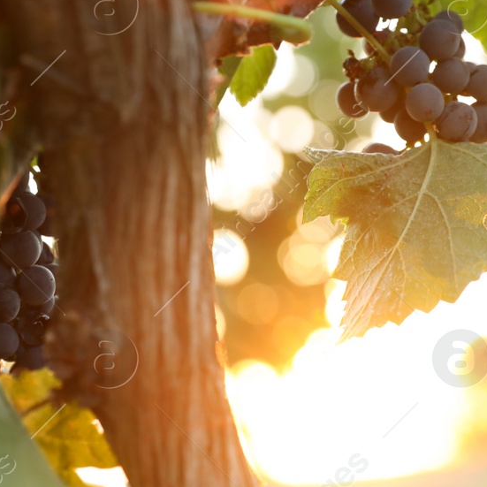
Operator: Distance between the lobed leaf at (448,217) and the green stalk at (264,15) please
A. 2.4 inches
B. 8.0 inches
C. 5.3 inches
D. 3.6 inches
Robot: C
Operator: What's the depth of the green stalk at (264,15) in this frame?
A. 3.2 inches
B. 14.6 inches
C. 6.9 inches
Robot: B
